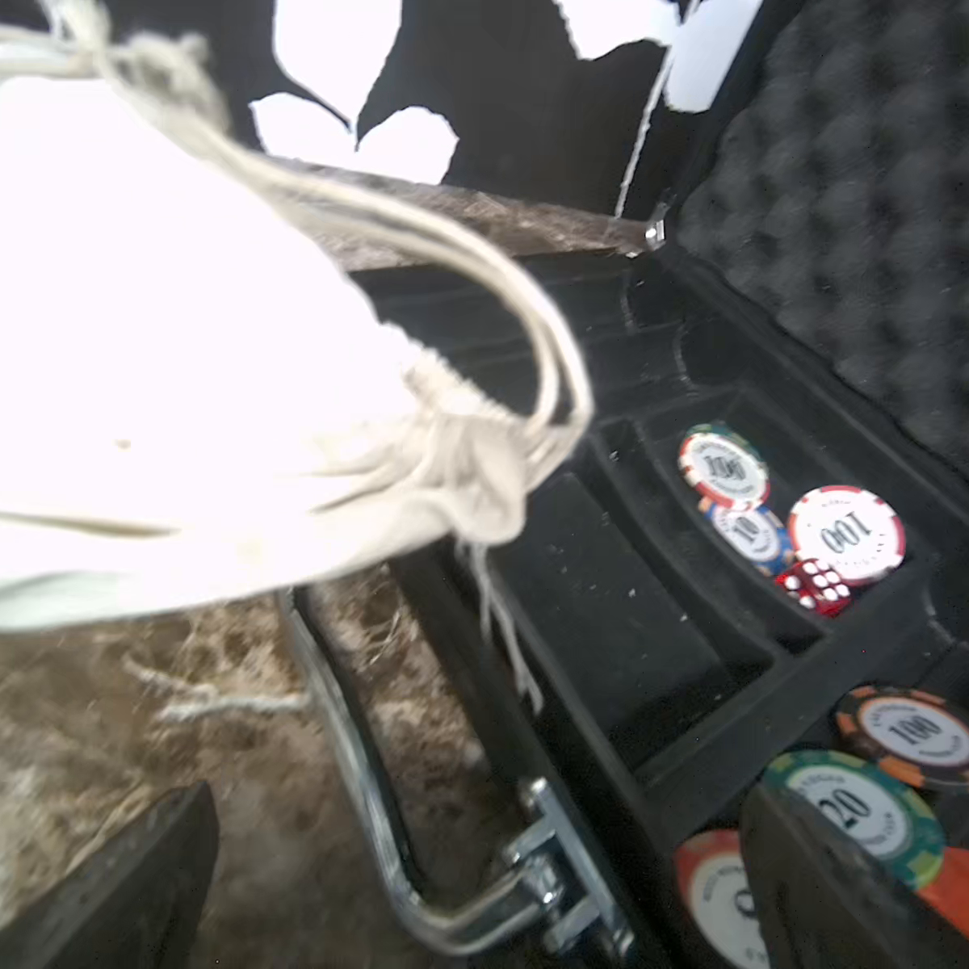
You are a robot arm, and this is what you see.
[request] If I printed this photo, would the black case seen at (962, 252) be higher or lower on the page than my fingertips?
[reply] higher
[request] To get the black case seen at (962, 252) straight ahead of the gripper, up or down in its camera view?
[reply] up
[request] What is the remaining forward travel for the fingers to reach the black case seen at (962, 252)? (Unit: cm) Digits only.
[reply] 16.7
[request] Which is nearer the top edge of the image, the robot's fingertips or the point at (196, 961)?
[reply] the robot's fingertips
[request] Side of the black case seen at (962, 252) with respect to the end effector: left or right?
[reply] right
